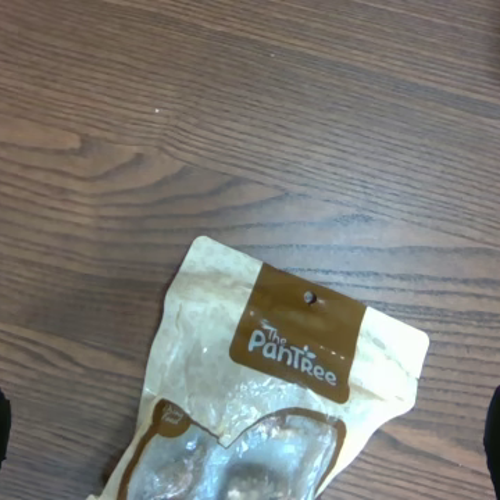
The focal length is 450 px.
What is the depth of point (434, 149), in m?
0.291
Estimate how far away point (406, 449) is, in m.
0.275
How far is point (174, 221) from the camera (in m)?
0.282
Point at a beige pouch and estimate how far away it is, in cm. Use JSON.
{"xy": [285, 367], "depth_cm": 24.7}
